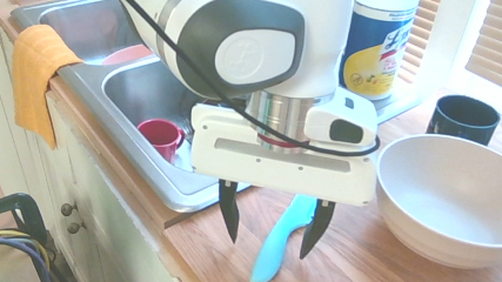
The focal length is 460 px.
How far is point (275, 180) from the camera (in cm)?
50.1
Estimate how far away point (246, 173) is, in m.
0.509
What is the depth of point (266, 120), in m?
0.446
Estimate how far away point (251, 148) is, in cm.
49.6
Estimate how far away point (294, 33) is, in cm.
37.1
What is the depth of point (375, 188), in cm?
46.5
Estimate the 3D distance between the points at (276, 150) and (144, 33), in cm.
18.2
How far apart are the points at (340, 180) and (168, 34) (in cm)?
23.6
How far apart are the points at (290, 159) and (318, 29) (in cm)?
14.8
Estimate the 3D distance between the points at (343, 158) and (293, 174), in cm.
5.5
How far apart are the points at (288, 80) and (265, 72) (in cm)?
4.8
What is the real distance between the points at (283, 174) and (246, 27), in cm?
19.9
